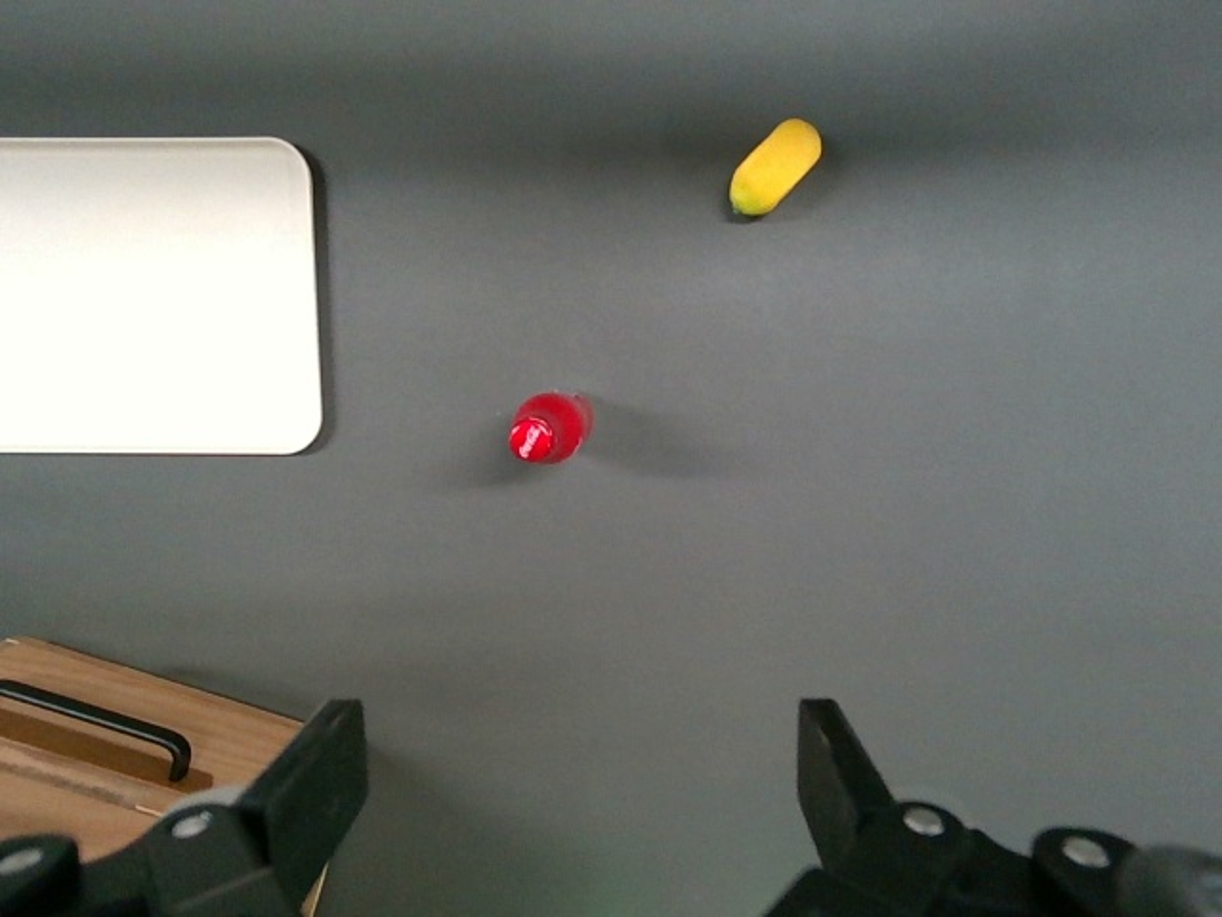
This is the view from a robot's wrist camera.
Query: Which arrow key, right or left, moves a cursor on this image from the yellow lemon-like fruit at [772, 165] toward the coke bottle at [548, 426]?
Result: left
Query: Drawing a vertical divider line midway between the yellow lemon-like fruit at [772, 165] and the coke bottle at [548, 426], which side of it is the coke bottle at [548, 426] on, right or left?
Result: left
Query: If you slide a card upward over the picture from the bottom, which of the coke bottle at [548, 426] or the yellow lemon-like fruit at [772, 165] disappears later?
Result: the yellow lemon-like fruit
Query: Scrolling through this picture from its lower end, which of the coke bottle at [548, 426] or the yellow lemon-like fruit at [772, 165] do you come across first?
Result: the coke bottle
